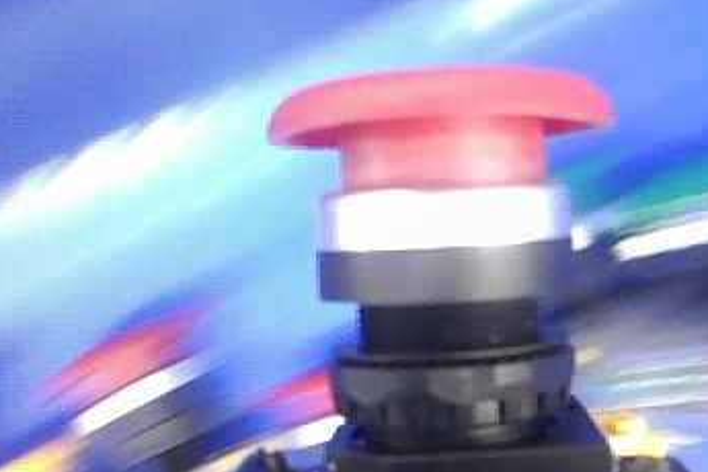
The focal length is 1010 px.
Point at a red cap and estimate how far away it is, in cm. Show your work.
Location: (411, 128)
Edge pixels: (269, 135), (610, 122)
Size in pixels = √((610 − 269)² + (135 − 122)²) = 341 px
Real size ≈ 3.9 cm
Depth = focal length × real size ÷ size in pixels = 1010 × 3.9 ÷ 341 = 11.6 cm
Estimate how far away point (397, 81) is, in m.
0.104
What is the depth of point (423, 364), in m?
0.111
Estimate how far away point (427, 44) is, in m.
0.304
